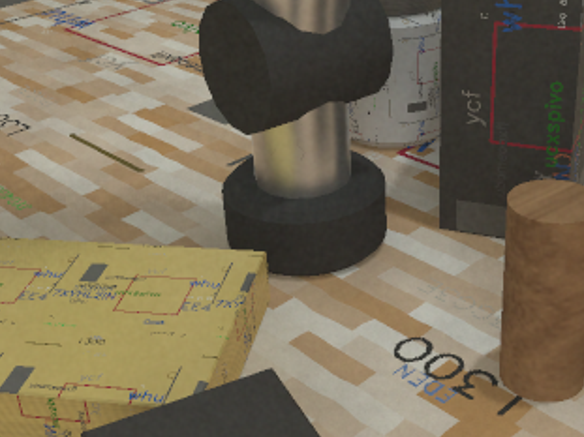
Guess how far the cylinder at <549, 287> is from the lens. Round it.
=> about 32 cm
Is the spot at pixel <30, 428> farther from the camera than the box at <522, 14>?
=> no
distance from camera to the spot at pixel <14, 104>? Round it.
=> about 65 cm
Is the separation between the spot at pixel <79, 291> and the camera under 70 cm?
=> yes
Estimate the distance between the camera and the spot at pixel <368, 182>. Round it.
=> about 44 cm
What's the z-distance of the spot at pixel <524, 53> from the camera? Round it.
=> about 40 cm
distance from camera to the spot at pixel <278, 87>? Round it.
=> about 38 cm
